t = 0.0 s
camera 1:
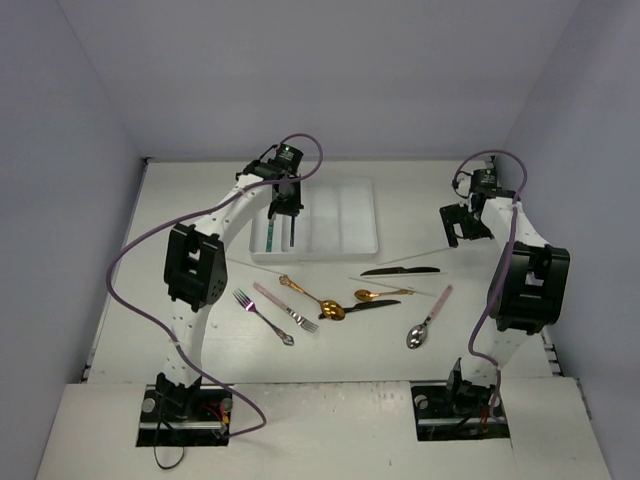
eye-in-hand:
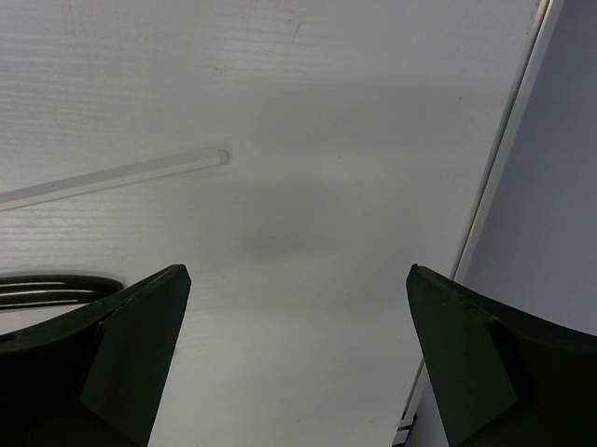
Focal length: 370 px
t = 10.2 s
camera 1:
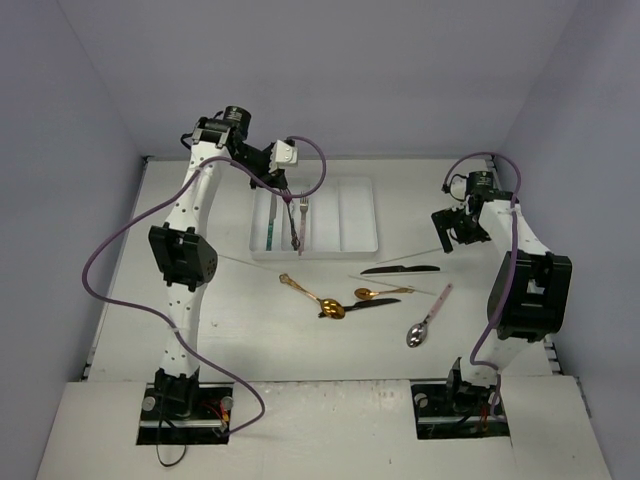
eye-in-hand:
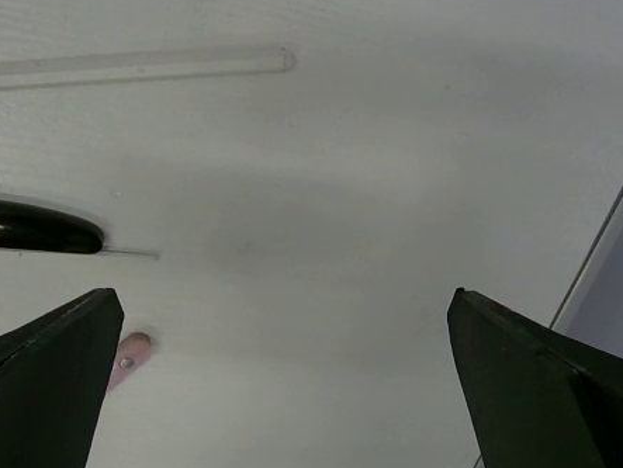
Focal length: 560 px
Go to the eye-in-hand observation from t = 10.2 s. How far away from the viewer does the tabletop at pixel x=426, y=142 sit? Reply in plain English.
Close to 220 millimetres.
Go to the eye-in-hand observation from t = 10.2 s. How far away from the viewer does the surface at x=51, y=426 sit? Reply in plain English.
That's 106 millimetres.
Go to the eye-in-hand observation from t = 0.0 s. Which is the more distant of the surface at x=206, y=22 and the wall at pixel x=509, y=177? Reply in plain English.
the wall at pixel x=509, y=177
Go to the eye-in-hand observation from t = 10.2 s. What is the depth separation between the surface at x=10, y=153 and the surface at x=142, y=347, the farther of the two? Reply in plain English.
About 51 millimetres.
